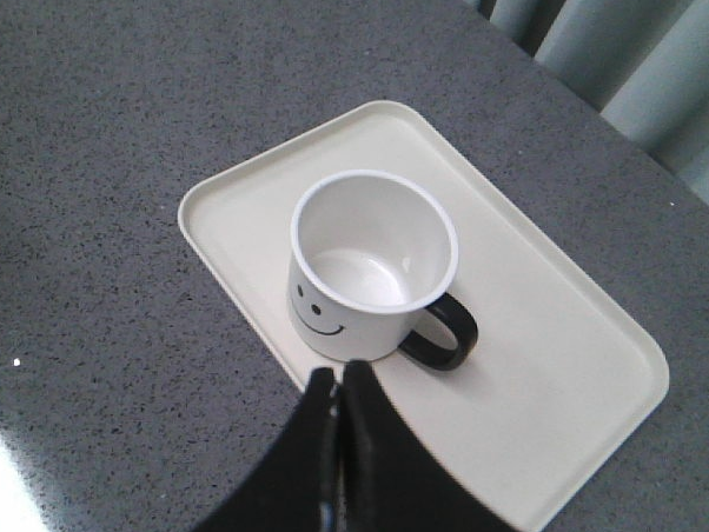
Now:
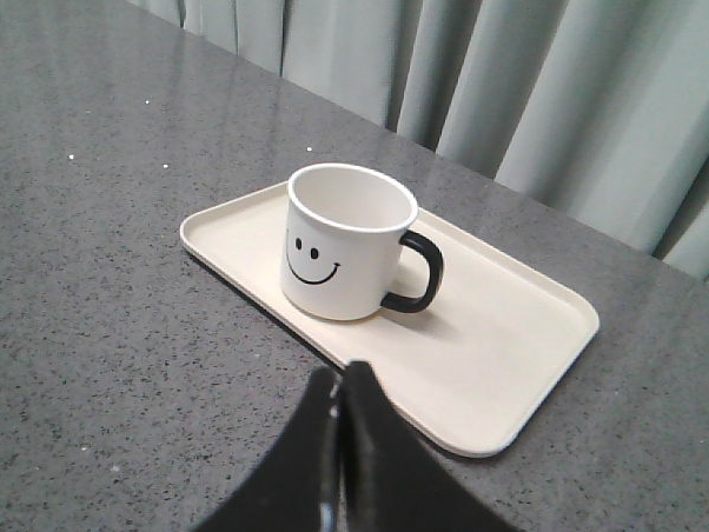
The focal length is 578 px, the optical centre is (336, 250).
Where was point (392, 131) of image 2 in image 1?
[485, 16]
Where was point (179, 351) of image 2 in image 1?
[158, 391]
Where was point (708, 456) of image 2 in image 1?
out of view
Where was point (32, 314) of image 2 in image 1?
[4, 327]
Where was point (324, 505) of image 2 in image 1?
on the gripper
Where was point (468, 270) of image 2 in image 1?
[523, 279]
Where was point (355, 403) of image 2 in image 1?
on the gripper
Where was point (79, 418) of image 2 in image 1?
[41, 482]
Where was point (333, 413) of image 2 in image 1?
on the gripper
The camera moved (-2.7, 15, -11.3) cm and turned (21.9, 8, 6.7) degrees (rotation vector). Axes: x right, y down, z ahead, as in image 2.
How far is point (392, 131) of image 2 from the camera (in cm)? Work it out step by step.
Match in image 1: (485, 16)
Lens distortion: small
With the camera's turn undone = (485, 16) rotated by (-21.9, -8, -6.7) degrees = (380, 241)
Shift in y = 241 − 131 = 110 px
Pixels from centre = 241 − 250 = -9 px
Depth = (focal length × move down − pixels from centre × move ahead) ÷ shift = (578 × 15 − (-9) × (-11.3)) ÷ 110 = (8670 − 101.7) ÷ 110 = 8568.3 ÷ 110 = 77.9 cm
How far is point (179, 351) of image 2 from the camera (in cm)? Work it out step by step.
Match in image 1: (158, 391)
Lens distortion: small
With the camera's turn undone = (158, 391) rotated by (-21.9, -8, -6.7) degrees = (53, 716)
Shift in y = 716 − 351 = 365 px
Pixels from centre = 716 − 250 = 466 px
Depth = (focal length × move down − pixels from centre × move ahead) ÷ shift = (578 × 15 − 466 × (-11.3)) ÷ 365 = (8670 − (-5265.8)) ÷ 365 = 13935.8 ÷ 365 = 38.2 cm
